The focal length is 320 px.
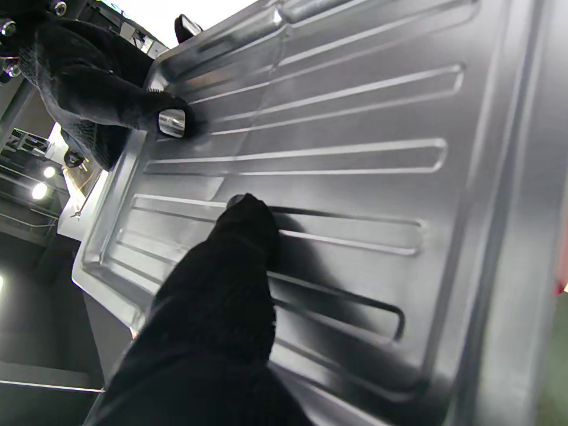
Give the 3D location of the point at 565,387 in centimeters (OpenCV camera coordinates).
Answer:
(41.1, 25.3, 44.0)

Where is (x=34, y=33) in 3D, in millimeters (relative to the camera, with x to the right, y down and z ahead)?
(-152, -109, 204)

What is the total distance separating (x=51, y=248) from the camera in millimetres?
4709

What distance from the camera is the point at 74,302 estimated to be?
4070 millimetres

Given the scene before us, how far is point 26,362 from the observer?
10.418ft

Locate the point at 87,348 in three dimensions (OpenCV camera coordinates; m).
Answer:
(-2.082, 1.439, 3.432)

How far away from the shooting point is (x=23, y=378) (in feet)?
8.763

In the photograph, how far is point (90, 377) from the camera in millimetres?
3144

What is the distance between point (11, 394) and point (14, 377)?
128 mm

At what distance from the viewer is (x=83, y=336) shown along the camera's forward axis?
141.19 inches

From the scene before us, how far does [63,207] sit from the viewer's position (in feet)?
15.596

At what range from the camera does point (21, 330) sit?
3.442 m

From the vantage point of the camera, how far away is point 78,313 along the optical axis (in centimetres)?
387.9
